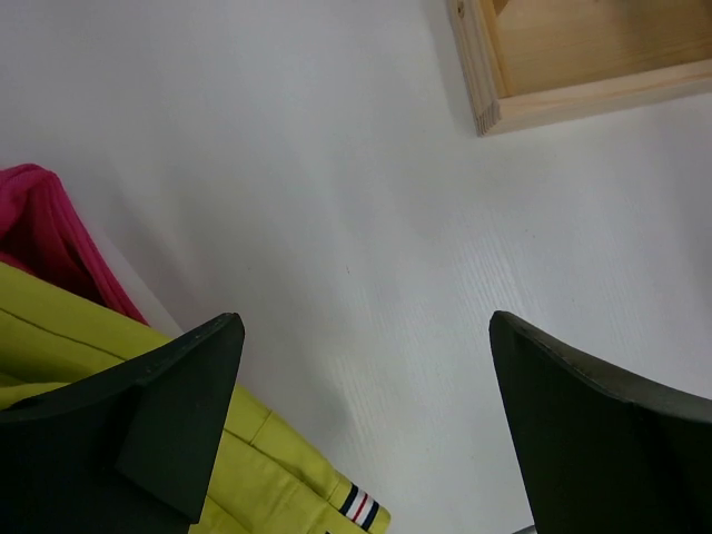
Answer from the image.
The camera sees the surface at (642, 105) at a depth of 41 cm.
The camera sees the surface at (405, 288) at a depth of 39 cm.
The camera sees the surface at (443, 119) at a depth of 40 cm.
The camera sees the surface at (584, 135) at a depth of 41 cm.
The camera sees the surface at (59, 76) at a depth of 37 cm.
